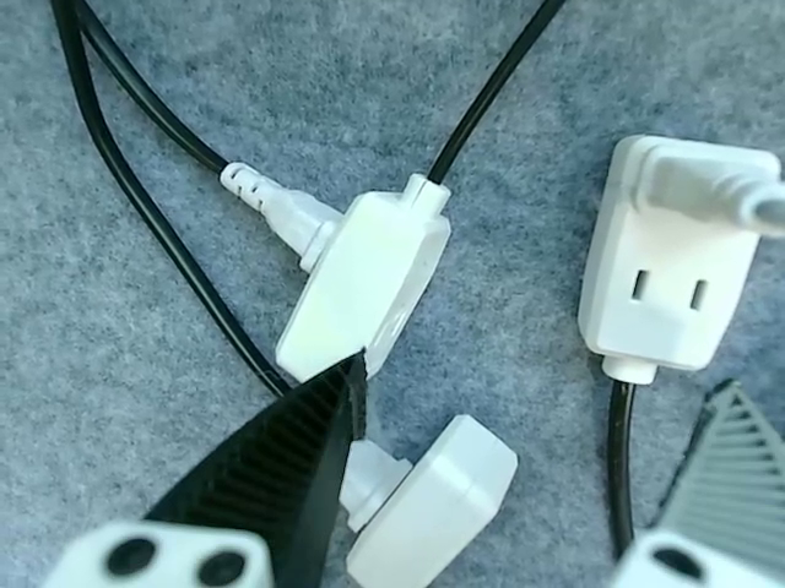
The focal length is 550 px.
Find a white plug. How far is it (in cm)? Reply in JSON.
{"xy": [688, 208], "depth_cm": 9.9}
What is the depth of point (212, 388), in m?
0.170
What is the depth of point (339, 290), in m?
0.123
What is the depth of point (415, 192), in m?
0.122
